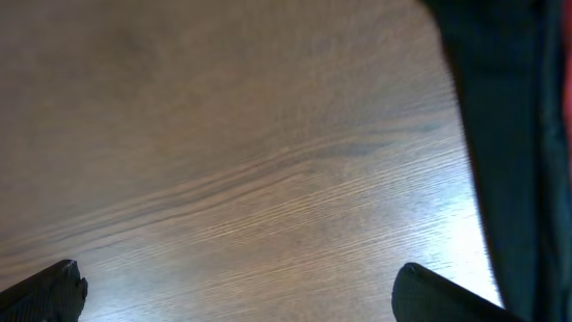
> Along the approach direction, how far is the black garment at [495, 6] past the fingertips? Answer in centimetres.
16.9 centimetres
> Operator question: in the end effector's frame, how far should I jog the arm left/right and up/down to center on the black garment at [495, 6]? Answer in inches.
6.6 inches to the right, then 2.7 inches up
